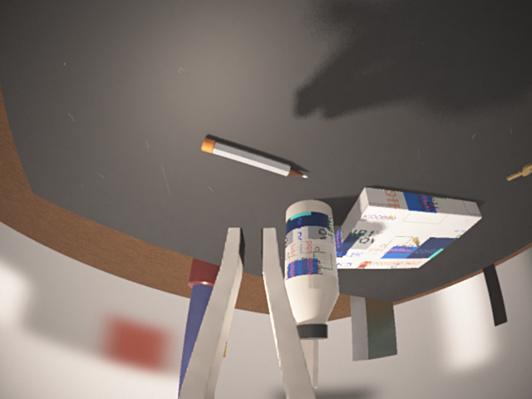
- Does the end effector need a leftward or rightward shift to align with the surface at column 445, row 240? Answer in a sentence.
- To grasp the surface at column 445, row 240, the jaws have to slide right.
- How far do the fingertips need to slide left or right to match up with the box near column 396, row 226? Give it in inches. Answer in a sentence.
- Compared with the fingertips, the box near column 396, row 226 sits off to the side by 6.1 inches to the right.
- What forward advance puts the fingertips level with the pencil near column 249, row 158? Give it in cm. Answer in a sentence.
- Only counting the approach direction, the pencil near column 249, row 158 is forward of the fingertip plane by 8.3 centimeters.
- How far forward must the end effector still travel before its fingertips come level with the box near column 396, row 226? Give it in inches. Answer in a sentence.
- Along the tool axis, the box near column 396, row 226 sits beyond the tool tip by 2.4 inches.
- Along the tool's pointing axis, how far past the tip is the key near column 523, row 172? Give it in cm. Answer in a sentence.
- Only counting the approach direction, the key near column 523, row 172 is forward of the fingertip plane by 7.2 centimeters.
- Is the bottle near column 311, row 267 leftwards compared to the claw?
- no
